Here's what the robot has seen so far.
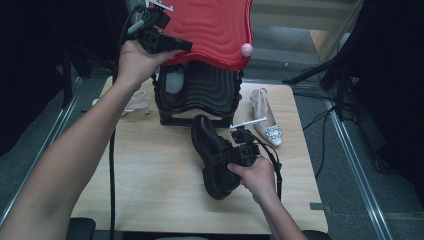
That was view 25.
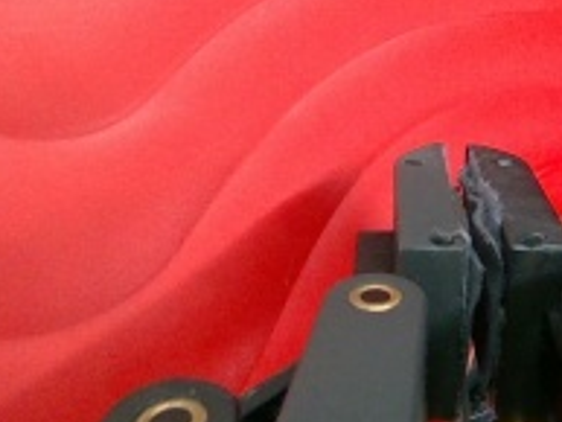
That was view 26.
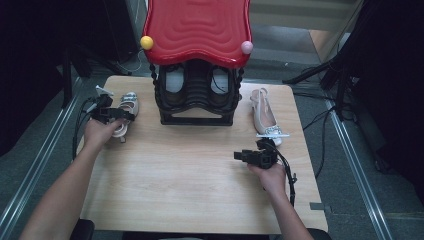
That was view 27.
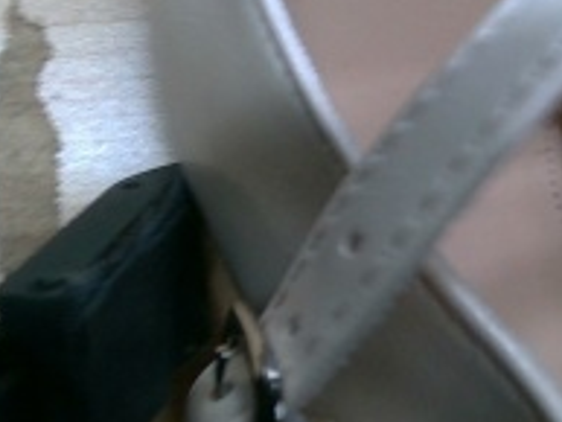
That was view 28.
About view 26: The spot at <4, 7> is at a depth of 4 inches.
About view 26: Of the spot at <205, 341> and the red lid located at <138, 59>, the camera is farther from the red lid located at <138, 59>.
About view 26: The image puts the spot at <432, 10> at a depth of 6 inches.
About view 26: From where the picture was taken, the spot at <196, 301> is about 4 inches away.
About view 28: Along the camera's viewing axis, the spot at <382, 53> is 4 inches out.
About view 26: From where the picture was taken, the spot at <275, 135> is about 4 inches away.
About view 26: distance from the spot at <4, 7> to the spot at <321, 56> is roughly 2 inches
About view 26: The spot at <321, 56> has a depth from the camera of 5 inches.
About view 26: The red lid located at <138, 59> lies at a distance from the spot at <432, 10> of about 3 inches.
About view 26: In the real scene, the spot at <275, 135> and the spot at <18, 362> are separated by 2 inches, point to point.
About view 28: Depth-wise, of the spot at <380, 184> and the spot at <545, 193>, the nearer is the spot at <380, 184>.
